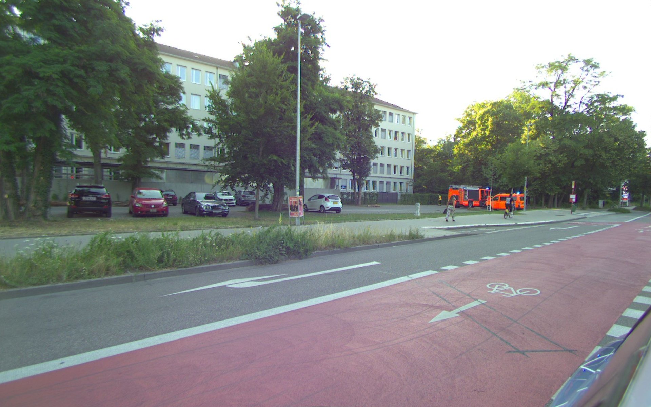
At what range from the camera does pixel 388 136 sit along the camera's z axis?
211 feet

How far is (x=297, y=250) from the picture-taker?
8.65 m

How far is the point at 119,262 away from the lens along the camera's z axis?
661 centimetres

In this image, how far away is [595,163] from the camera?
157ft

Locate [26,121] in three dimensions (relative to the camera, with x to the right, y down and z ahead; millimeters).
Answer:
(-10379, -2655, 11873)

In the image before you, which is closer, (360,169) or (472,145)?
(360,169)

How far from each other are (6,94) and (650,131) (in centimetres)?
6080

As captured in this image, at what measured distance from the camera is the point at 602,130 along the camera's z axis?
50.9m

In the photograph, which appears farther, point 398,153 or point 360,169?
point 398,153

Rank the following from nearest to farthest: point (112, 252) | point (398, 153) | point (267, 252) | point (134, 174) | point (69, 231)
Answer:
point (112, 252) → point (267, 252) → point (69, 231) → point (134, 174) → point (398, 153)

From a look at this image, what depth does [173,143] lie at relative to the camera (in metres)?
42.9

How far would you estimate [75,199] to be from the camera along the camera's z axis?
635 inches

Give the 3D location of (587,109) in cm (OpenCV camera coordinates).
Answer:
(3923, -1277, 4954)

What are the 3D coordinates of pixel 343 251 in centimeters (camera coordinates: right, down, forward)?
(65, 142, 963)

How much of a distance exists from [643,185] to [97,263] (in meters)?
81.4

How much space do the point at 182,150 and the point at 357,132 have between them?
74.2 feet

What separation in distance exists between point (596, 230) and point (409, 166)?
5225 centimetres

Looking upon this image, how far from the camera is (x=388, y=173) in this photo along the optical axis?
64302mm

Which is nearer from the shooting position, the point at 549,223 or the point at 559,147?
the point at 549,223

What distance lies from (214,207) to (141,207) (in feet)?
12.2

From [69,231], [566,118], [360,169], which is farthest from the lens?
[566,118]

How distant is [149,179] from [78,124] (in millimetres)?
19538

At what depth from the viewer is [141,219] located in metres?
15.5
